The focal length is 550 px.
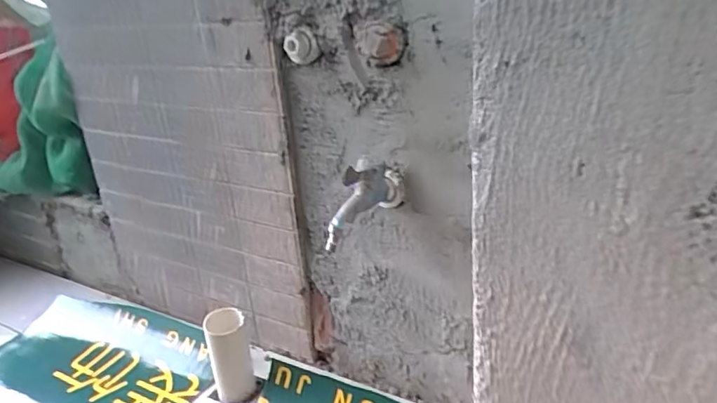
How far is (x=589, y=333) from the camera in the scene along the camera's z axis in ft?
0.999

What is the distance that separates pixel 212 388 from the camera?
0.723 metres

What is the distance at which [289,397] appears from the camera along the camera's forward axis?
664 millimetres

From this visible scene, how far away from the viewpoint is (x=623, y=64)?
0.246 meters

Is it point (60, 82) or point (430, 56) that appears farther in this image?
point (60, 82)

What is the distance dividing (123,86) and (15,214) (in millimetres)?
370

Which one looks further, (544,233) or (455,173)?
(455,173)

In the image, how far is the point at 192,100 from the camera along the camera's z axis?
25.69 inches

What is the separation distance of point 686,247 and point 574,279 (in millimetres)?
56

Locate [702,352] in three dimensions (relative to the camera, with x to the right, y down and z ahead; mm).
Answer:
(171, 75, 273)

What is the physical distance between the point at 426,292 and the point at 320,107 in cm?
23.5

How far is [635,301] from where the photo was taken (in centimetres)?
28.2

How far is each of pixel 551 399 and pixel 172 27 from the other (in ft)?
1.763

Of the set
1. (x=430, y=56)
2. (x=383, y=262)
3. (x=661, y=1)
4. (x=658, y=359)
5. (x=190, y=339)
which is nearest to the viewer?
(x=661, y=1)

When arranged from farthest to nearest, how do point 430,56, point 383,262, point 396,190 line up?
1. point 383,262
2. point 396,190
3. point 430,56

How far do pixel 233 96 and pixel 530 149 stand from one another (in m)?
0.425

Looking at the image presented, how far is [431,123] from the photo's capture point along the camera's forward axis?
536 mm

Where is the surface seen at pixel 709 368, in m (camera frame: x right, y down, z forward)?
(0.175, 0.083, 0.274)

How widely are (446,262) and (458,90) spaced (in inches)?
7.54

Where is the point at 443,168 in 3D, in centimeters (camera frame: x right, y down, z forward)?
(8.5, -3.3, 55.2)

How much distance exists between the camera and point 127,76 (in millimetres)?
692

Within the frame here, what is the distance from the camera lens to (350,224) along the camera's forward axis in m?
0.521

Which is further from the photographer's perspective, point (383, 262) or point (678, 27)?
point (383, 262)
